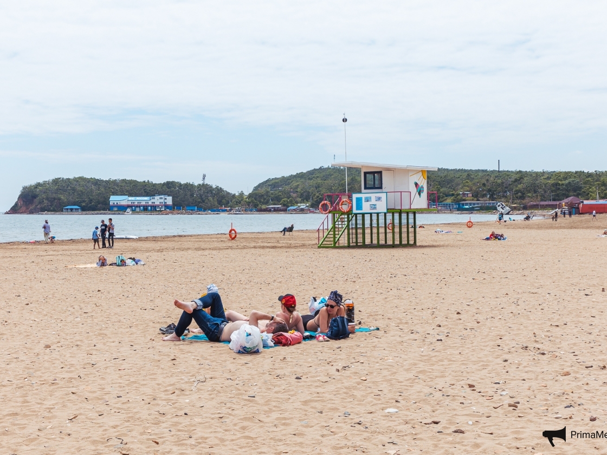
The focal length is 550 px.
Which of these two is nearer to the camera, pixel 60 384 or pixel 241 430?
pixel 241 430

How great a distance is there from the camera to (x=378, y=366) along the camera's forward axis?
7186mm

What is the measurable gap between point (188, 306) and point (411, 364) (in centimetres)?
340

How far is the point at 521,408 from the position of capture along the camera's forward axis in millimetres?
5524

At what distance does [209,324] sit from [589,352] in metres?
5.58

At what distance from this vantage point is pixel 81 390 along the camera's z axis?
250 inches

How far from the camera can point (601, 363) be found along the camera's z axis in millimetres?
6963

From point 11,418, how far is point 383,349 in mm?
4832

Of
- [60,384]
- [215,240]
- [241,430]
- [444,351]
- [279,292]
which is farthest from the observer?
[215,240]

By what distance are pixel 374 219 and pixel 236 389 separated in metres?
74.0

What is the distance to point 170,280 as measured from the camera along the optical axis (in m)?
16.7

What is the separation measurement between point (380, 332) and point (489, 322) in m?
2.09

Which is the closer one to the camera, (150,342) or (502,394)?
(502,394)

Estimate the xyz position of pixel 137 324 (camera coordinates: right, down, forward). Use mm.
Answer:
(-3061, 1784, 10153)

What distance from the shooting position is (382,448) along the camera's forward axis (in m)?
4.71

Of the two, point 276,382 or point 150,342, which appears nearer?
point 276,382

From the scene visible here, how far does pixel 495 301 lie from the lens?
38.1ft

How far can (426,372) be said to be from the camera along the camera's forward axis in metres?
6.88

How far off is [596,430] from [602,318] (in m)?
5.41

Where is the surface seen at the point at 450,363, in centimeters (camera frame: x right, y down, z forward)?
(194, 180, 722)

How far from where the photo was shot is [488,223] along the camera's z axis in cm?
7092

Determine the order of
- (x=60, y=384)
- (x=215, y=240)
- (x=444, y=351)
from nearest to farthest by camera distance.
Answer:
(x=60, y=384) → (x=444, y=351) → (x=215, y=240)

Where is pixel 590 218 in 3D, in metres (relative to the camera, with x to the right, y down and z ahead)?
(36.86, -1.14, 69.93)
